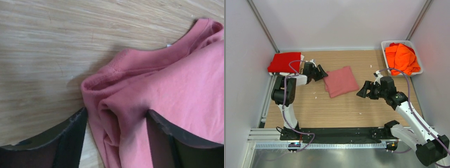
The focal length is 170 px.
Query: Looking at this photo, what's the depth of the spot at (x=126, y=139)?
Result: 0.137 m
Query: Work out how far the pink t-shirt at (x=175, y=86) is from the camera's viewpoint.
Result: 0.169 m
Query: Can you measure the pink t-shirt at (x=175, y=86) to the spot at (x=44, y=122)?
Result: 0.128 m
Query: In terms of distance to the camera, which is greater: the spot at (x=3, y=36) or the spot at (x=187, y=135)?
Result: the spot at (x=3, y=36)
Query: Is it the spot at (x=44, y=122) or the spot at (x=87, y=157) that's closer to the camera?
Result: the spot at (x=44, y=122)
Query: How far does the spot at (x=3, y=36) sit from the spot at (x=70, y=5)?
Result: 0.054 m
